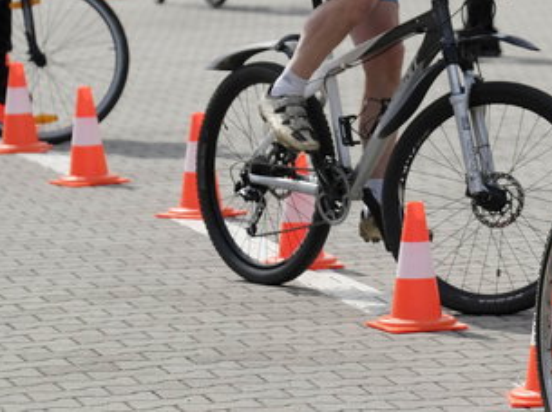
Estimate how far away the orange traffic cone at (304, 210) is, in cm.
845.3
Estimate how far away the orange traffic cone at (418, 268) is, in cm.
775.8
